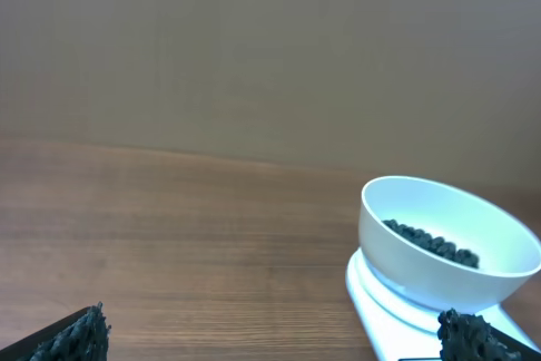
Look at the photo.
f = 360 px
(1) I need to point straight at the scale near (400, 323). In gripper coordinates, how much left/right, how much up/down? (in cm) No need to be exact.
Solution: right by 10 cm; down by 16 cm
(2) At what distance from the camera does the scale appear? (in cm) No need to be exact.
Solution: ~31 cm
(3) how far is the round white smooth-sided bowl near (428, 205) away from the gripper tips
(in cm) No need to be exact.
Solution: ~36 cm
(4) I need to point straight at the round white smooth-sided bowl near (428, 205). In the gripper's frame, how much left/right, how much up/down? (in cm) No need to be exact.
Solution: right by 17 cm; down by 11 cm
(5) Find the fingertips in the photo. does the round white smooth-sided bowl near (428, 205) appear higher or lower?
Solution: higher
